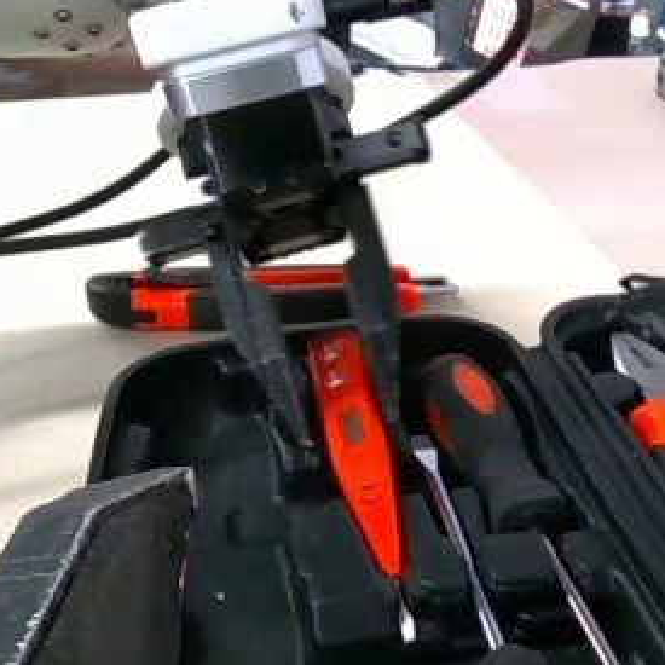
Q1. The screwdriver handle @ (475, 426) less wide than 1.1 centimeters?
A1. Nope

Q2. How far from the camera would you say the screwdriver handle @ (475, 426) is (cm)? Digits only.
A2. 30.1

